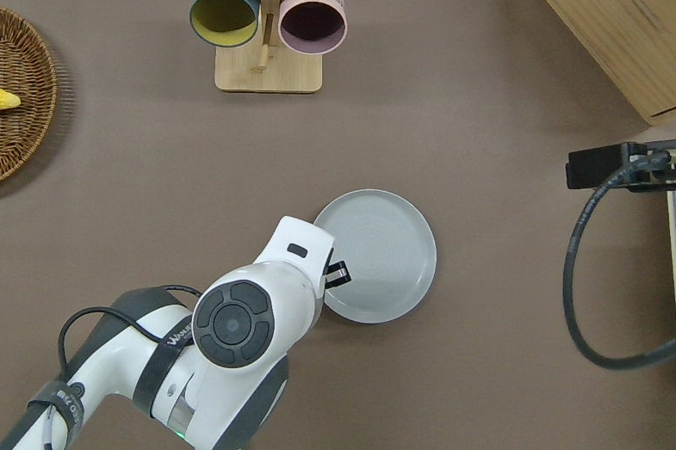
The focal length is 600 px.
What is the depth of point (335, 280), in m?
0.744
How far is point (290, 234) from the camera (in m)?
0.639
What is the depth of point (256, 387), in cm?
51.9
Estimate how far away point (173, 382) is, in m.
0.526
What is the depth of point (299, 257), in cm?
62.8
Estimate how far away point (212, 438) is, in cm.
51.4
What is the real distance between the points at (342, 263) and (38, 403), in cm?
37.8
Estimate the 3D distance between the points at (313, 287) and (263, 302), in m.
0.128
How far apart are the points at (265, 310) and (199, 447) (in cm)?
14.7
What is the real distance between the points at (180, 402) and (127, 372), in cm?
5.7
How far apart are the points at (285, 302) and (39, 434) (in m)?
0.213
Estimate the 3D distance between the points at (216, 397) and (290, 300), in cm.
10.1
